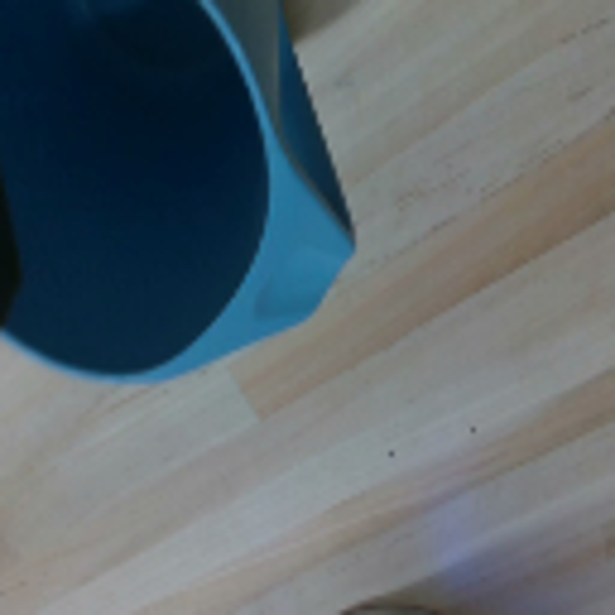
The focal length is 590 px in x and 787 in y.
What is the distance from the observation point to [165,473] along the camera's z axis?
33.1 centimetres

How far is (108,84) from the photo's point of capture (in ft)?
0.65

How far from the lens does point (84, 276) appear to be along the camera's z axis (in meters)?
0.16

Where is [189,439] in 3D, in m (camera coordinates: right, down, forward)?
(-0.064, 0.054, 0.319)

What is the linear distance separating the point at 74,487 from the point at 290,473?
0.395ft

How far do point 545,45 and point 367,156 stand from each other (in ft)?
0.23

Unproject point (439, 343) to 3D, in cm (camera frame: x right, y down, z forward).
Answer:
(6.5, 1.4, 29.2)

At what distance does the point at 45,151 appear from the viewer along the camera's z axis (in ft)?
0.55

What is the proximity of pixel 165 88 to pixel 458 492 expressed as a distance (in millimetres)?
241

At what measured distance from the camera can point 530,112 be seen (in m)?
0.23

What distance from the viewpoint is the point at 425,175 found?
0.803ft

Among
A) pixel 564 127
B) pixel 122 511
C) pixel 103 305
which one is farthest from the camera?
pixel 122 511

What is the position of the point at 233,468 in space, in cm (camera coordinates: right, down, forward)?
(-4.2, 6.8, 33.2)

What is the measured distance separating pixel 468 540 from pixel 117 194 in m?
0.28

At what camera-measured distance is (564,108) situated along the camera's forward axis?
0.763 ft

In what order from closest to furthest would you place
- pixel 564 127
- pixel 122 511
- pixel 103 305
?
1. pixel 103 305
2. pixel 564 127
3. pixel 122 511

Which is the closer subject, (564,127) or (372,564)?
(564,127)

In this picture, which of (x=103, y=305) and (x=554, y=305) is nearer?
(x=103, y=305)

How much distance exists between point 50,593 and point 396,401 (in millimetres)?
244

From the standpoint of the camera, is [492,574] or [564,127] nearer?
[564,127]

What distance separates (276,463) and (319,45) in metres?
0.18

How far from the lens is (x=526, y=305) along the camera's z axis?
0.924 ft

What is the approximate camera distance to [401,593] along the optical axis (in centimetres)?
39.7
